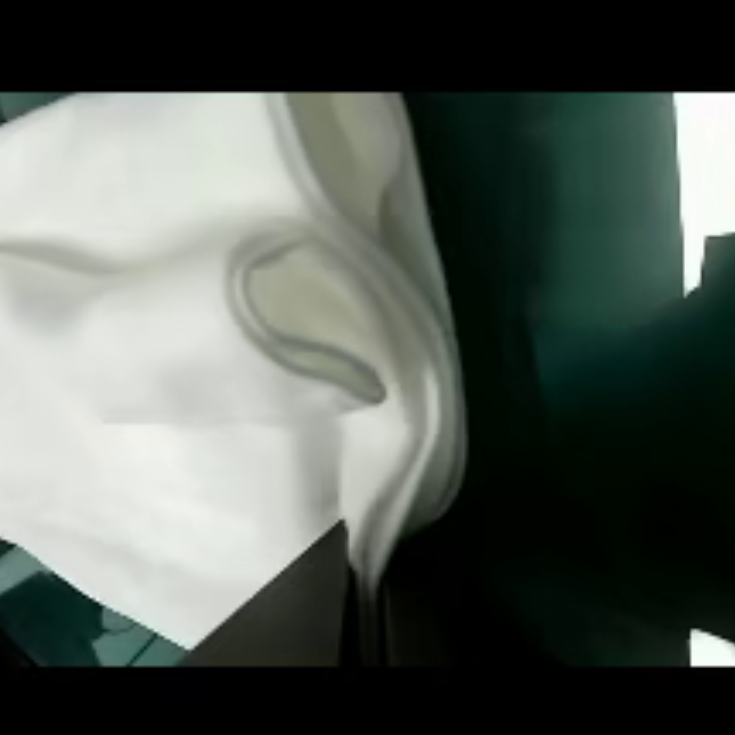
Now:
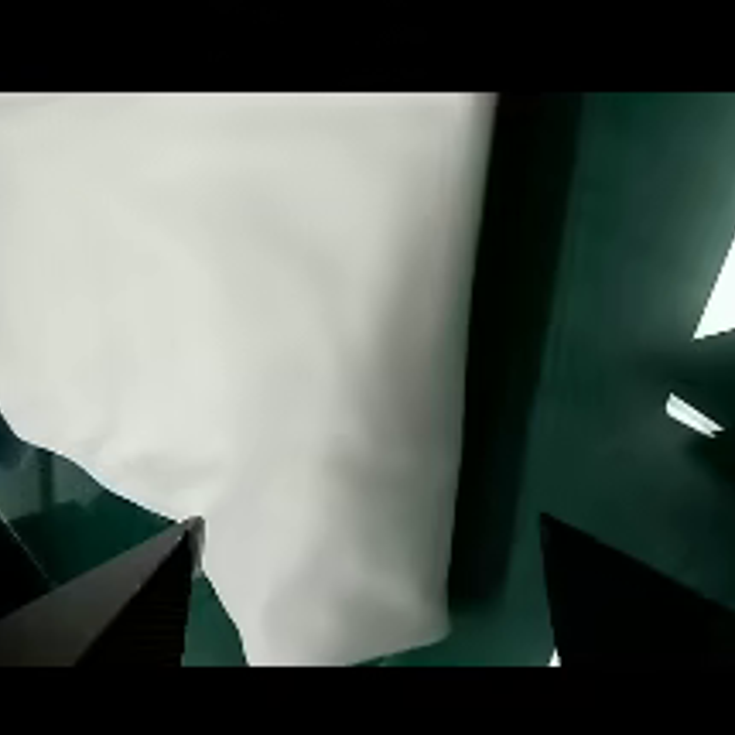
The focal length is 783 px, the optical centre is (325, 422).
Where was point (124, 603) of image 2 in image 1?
on the gripper
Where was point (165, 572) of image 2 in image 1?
on the gripper
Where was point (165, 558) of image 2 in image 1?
on the gripper
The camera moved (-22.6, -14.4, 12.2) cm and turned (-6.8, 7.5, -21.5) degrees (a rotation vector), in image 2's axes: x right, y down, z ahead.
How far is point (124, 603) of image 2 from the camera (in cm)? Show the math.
Same point in image 1: it moves with the camera, so can't triangulate
Estimated depth: about 12.4 cm
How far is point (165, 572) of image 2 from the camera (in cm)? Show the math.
Same point in image 1: it moves with the camera, so can't triangulate
Estimated depth: about 14.1 cm
